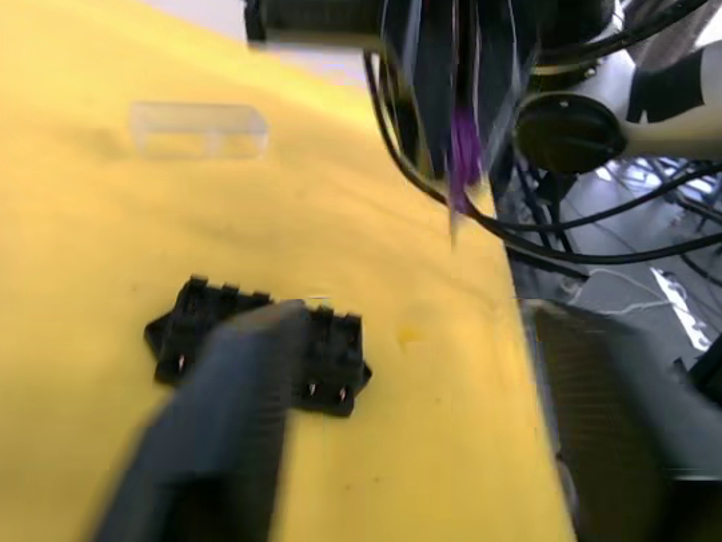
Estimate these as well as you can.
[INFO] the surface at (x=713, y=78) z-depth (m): 0.306
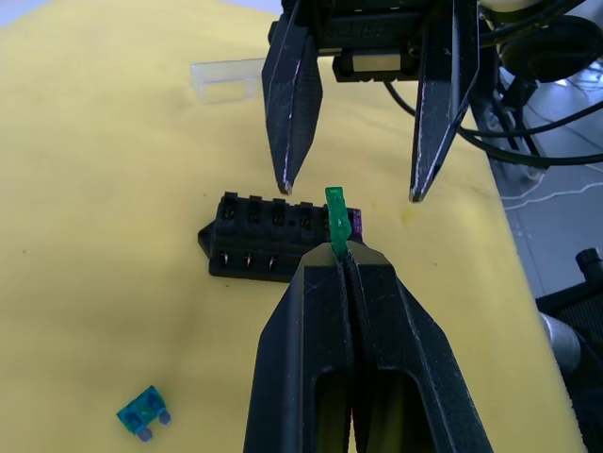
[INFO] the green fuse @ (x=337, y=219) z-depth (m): 0.093
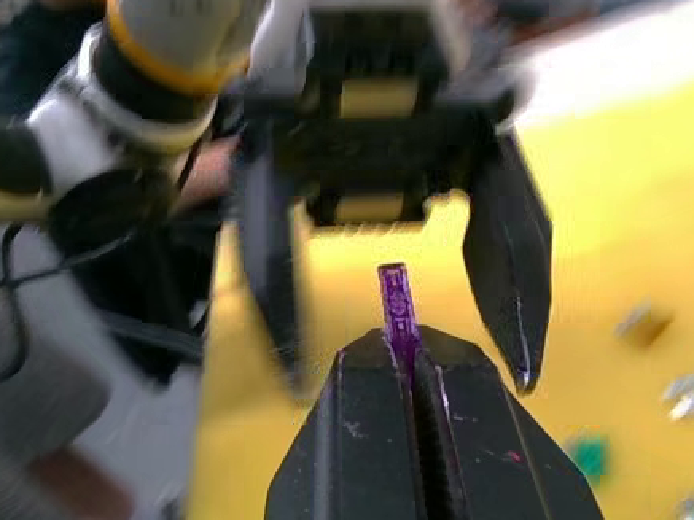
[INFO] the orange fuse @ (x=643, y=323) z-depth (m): 0.303
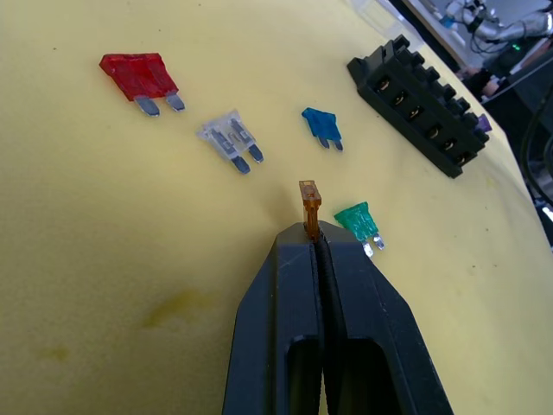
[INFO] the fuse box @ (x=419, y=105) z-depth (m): 0.225
